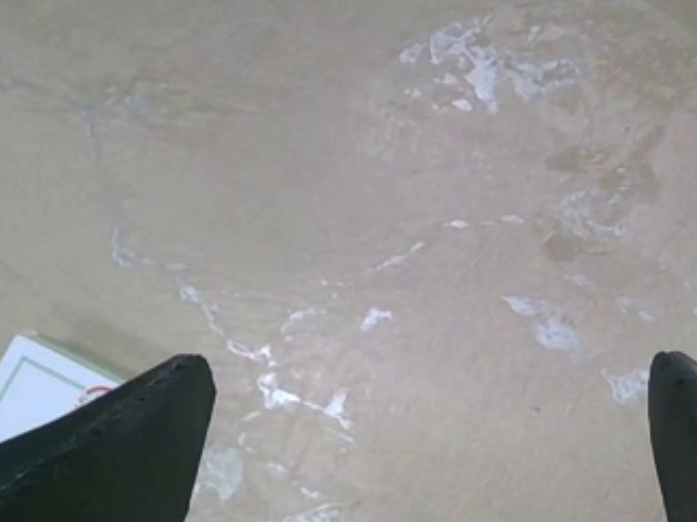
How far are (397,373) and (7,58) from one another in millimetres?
221

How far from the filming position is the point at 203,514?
332mm

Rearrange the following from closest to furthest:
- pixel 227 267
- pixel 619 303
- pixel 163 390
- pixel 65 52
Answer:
pixel 163 390 < pixel 619 303 < pixel 227 267 < pixel 65 52

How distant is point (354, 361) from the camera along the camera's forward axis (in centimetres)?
33.6

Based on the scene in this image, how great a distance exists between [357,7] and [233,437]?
0.626ft

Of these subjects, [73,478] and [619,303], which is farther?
[619,303]

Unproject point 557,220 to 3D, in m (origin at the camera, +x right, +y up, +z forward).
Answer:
(0.087, 0.017, 0.337)

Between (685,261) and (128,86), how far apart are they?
0.25 metres

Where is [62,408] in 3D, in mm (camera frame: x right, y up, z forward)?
(-100, -52, 312)

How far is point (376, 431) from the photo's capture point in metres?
0.33

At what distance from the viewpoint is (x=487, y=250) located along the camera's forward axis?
1.110ft

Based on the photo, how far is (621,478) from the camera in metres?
0.31

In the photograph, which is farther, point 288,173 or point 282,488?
point 288,173

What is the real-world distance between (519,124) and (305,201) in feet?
0.32

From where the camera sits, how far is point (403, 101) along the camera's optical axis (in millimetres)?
356

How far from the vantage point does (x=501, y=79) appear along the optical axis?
353mm

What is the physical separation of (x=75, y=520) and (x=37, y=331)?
0.27 m

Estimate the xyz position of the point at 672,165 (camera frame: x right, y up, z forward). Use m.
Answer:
(0.137, 0.041, 0.335)

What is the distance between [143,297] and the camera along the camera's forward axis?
35.3 cm

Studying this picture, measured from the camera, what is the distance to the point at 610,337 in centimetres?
32.4

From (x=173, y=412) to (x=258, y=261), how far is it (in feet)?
0.72

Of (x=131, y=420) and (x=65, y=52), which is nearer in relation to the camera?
(x=131, y=420)

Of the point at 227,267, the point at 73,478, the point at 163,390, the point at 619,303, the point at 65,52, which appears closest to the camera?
the point at 73,478
